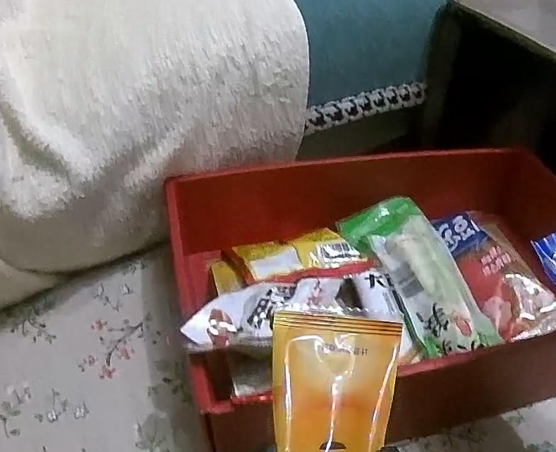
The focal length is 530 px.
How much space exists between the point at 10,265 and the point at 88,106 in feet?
0.363

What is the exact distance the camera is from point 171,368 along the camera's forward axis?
1.007 feet

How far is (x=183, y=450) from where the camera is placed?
0.867 feet

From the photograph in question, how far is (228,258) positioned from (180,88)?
0.122m

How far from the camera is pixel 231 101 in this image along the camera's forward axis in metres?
0.341

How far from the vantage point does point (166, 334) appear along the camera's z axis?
0.329 meters

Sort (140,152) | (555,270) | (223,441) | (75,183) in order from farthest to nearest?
1. (140,152)
2. (75,183)
3. (223,441)
4. (555,270)

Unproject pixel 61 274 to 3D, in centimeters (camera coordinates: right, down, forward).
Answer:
(-15.5, 2.9, 35.5)

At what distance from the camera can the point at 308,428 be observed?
149 mm

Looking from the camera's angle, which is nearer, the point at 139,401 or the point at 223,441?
the point at 223,441

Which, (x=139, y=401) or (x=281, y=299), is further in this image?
(x=139, y=401)

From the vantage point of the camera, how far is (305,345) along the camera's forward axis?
0.163 meters

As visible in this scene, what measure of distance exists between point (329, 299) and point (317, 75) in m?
0.187

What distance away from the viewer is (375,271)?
0.341 m

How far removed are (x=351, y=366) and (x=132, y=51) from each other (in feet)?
0.797

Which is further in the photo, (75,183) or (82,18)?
(82,18)

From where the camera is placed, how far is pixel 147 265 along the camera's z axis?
0.378 m

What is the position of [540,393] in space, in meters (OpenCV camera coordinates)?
(0.158, 0.096, 0.277)

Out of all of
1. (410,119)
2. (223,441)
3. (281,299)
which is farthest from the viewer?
(410,119)

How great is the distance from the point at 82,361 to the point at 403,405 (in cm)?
20.0

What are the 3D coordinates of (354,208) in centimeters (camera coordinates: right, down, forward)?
(5.7, -1.4, 39.4)

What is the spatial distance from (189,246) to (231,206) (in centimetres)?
4.4

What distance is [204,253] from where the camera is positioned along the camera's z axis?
0.387 m
